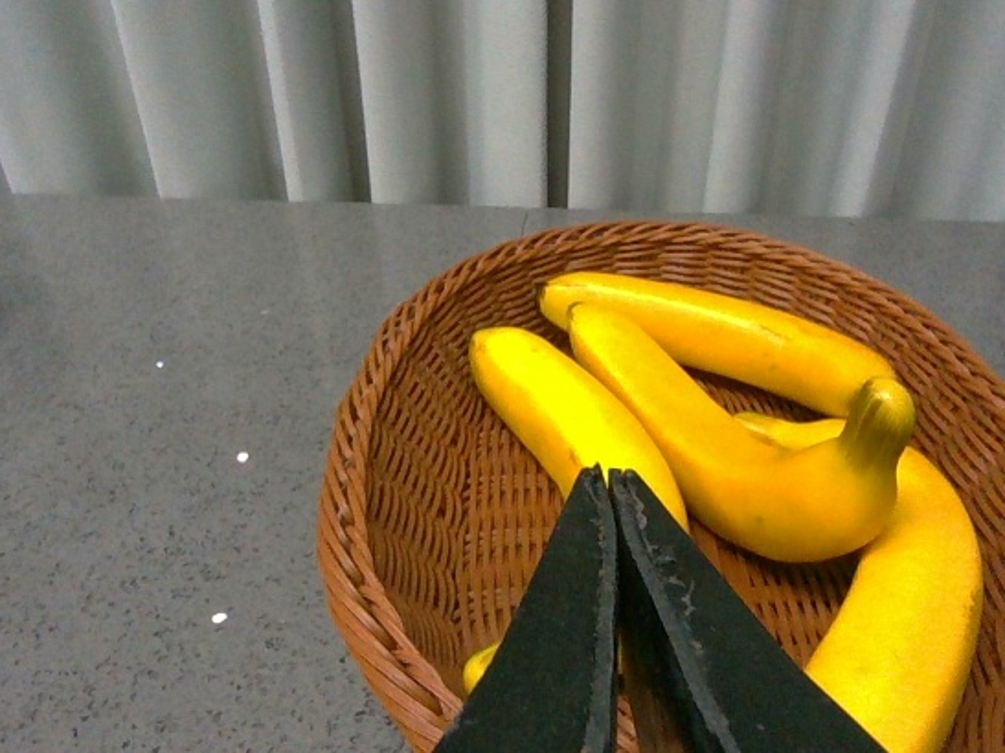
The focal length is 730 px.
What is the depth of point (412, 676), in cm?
17.9
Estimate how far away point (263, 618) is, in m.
0.27
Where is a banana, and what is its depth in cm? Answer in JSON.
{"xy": [756, 344], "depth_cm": 35.7}
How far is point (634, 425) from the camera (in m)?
0.29
